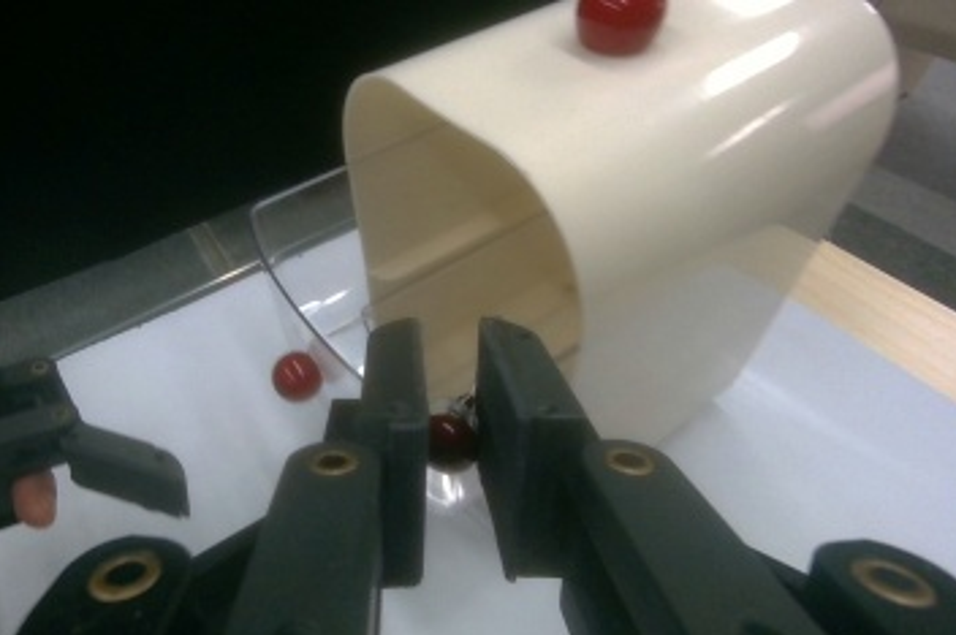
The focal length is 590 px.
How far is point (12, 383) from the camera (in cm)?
18.6
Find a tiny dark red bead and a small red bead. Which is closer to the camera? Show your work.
Tiny dark red bead: at (454, 449), depth ≈ 9.3 cm
Small red bead: at (297, 378), depth ≈ 19.4 cm
Depths: 9.3 < 19.4
Closer to the camera: tiny dark red bead
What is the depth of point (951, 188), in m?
1.468
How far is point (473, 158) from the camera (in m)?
0.273
